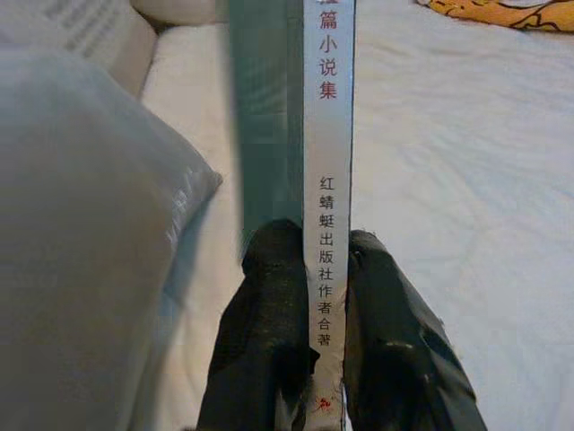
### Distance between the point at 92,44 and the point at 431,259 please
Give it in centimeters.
60.4 cm.

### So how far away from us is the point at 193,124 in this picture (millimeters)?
598 mm.

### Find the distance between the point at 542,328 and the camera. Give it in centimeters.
30.5 cm.

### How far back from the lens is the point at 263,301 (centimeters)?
6.6 cm.

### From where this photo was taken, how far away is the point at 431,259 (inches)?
14.2 in.

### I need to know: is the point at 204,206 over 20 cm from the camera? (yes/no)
Yes.

